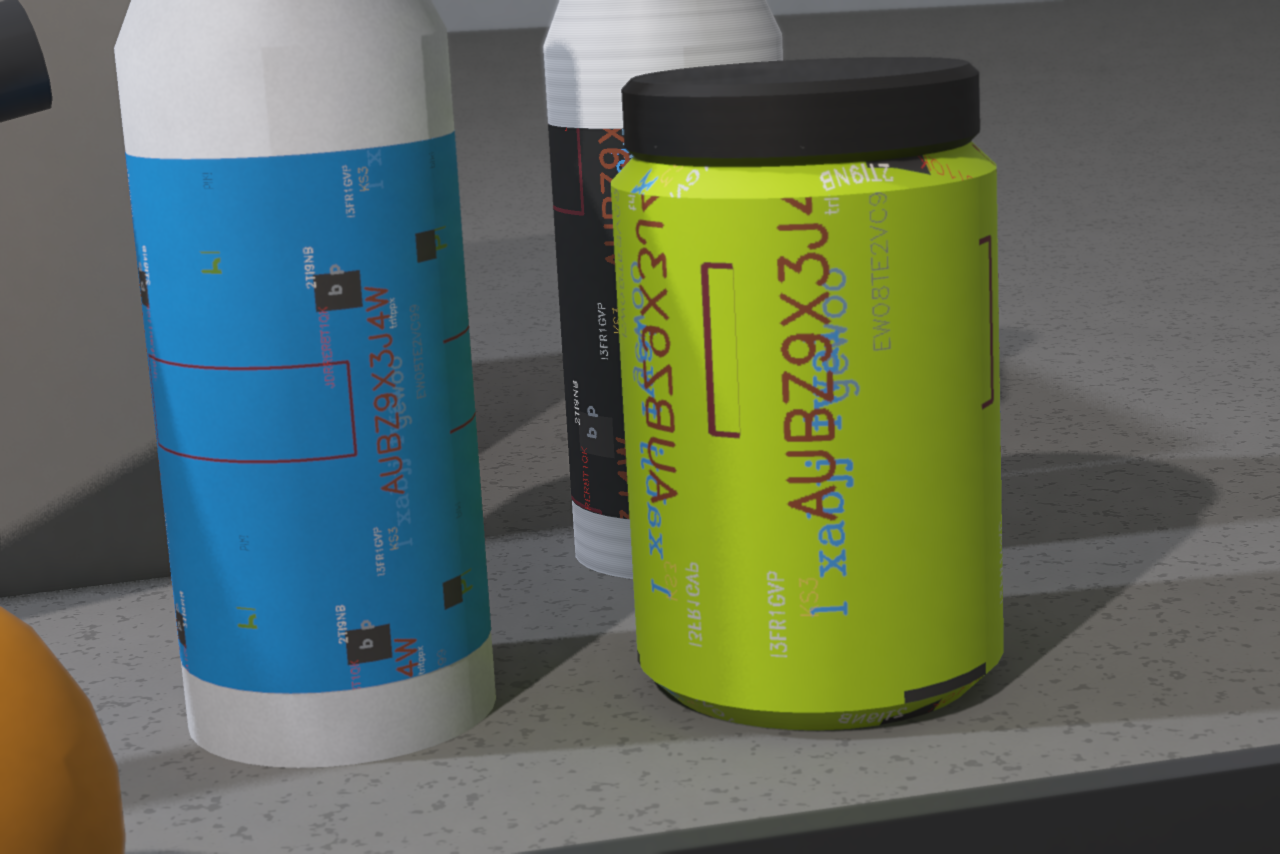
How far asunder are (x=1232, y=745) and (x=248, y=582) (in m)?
0.185

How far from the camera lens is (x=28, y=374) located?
509mm

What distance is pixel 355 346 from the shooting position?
38.4 cm

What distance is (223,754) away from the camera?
0.406 meters

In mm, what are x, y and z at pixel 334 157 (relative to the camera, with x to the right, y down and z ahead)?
(-55, -48, 375)

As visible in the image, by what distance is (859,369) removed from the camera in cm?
38.2

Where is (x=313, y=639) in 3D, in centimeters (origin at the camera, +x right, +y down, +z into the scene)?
(-6.1, 4.0, 39.3)

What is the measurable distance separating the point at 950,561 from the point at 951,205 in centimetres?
6.8

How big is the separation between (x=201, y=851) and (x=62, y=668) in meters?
0.093

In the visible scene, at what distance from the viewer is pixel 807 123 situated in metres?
0.374

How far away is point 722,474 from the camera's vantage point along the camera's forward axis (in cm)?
39.2

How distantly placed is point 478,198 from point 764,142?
915 millimetres

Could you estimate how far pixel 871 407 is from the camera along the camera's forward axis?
0.384 meters

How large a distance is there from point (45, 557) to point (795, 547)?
21.9cm

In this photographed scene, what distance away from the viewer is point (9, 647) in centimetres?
27.1

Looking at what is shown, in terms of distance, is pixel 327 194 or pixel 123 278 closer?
pixel 327 194

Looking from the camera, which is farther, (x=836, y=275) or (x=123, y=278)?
(x=123, y=278)

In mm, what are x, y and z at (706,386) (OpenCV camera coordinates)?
(12, -8, 389)

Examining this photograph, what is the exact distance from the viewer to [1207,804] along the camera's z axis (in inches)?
12.02

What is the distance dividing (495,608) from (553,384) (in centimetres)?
25.0
